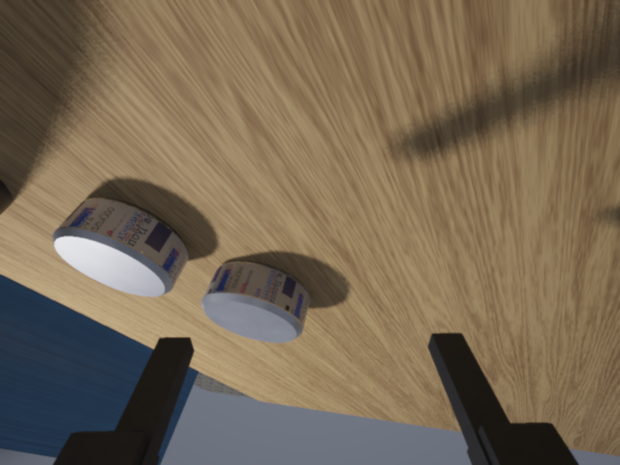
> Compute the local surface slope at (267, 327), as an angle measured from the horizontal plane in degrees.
0°.
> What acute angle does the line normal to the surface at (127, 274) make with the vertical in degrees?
0°.
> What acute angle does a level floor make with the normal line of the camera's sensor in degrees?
37°.
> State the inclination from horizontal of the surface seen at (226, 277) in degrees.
90°.
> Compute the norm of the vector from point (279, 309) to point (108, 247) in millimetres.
117 mm.
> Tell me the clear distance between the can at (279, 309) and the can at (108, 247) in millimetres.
23 mm.
